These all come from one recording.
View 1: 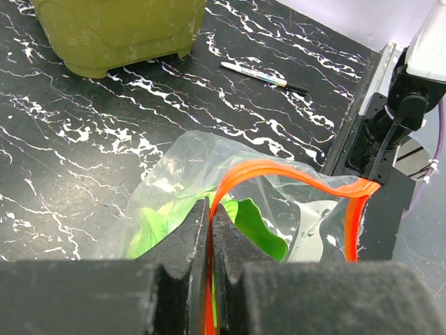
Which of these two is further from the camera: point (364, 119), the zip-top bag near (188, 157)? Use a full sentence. From the camera's viewpoint, the farther of point (364, 119) and the zip-top bag near (188, 157) is point (364, 119).
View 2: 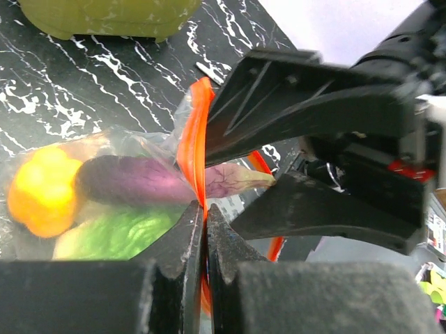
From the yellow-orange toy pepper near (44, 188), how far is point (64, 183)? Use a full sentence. The actual distance between the yellow-orange toy pepper near (44, 188) and point (64, 183) is close to 16 mm.
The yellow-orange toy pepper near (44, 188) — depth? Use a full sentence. The depth of the yellow-orange toy pepper near (44, 188) is 250 mm.
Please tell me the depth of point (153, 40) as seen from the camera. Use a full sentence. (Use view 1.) Point (153, 40) appears at a camera distance of 451 mm.
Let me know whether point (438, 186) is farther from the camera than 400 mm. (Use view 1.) yes
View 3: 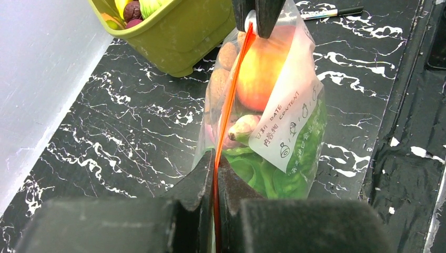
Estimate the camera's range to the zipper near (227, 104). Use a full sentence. The depth at the zipper near (227, 104) is 138 mm.
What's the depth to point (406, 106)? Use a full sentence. From the viewpoint of this photo, point (406, 106) is 332 mm away.
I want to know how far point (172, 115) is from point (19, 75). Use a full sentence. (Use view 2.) The 3D distance between point (172, 115) and point (19, 75) comes to 202 mm.
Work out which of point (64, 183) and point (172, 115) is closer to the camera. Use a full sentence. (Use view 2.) Of the two, point (64, 183) and point (172, 115), the one nearest the camera is point (64, 183).
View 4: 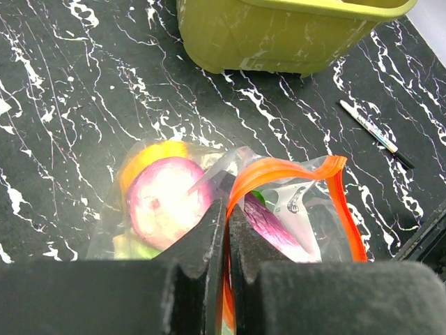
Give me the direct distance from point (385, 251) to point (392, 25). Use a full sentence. The estimated distance from point (392, 25) to point (385, 251) is 421 mm.
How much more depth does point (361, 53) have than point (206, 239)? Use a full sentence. How much farther point (361, 53) is than point (206, 239) from the camera: 424 mm.
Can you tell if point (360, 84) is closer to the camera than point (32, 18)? no
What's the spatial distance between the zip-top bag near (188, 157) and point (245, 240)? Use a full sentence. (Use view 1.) The Euclidean distance from the zip-top bag near (188, 157) to point (245, 240) measures 343 mm.
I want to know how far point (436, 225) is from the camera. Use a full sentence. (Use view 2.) Judging by eye, point (436, 225) is 775 mm from the camera.
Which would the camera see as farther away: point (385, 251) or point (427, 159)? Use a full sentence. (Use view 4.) Comparing point (427, 159) and point (385, 251), the more distant object is point (427, 159).
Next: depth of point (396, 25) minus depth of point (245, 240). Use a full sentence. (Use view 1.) Point (396, 25) is farther from the camera than point (245, 240) by 559 mm.
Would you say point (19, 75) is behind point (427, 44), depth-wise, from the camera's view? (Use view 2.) yes
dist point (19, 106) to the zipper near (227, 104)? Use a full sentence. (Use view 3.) Measured in 3D, the distance from point (19, 106) to the zipper near (227, 104) is 652 mm.
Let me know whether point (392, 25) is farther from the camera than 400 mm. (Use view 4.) yes
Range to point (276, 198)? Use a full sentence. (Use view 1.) The distance from the camera to point (276, 198) comes out to 424 mm.
